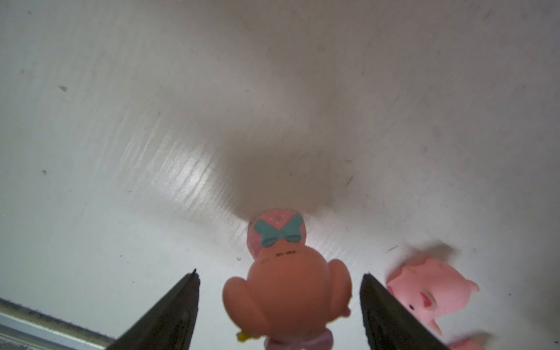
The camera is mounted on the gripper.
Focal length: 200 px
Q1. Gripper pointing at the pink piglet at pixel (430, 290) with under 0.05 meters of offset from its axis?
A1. nope

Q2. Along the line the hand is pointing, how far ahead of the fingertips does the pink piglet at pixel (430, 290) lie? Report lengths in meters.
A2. 0.016 meters

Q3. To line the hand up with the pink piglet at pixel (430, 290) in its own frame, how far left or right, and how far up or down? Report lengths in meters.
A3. right: 0.095 meters, down: 0.029 meters

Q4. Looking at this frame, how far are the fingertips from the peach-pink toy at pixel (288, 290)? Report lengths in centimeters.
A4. 1.9 centimeters

